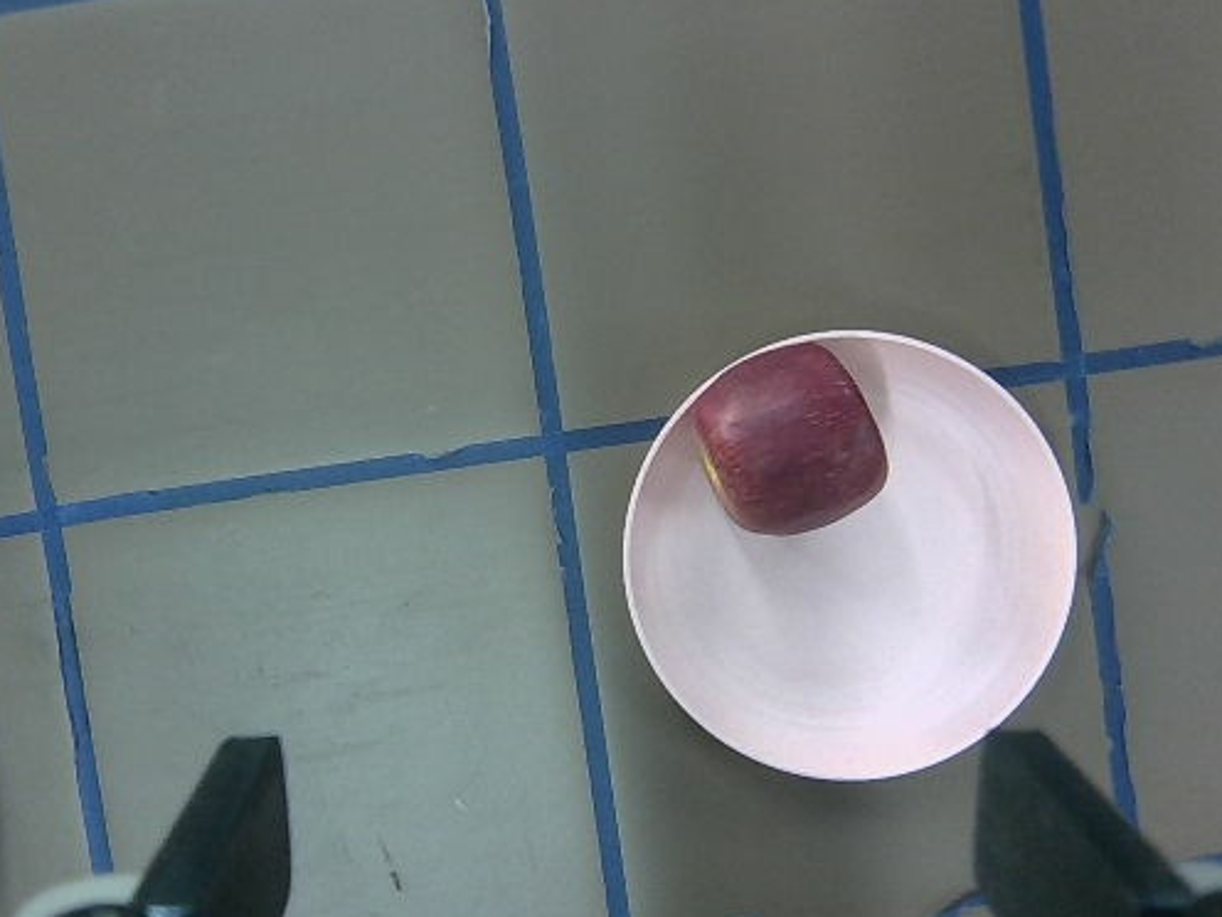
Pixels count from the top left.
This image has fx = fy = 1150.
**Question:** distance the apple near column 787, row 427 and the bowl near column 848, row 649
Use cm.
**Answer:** 13.1

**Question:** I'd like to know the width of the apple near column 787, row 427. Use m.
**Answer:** 0.067

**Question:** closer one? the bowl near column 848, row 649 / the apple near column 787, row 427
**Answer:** apple

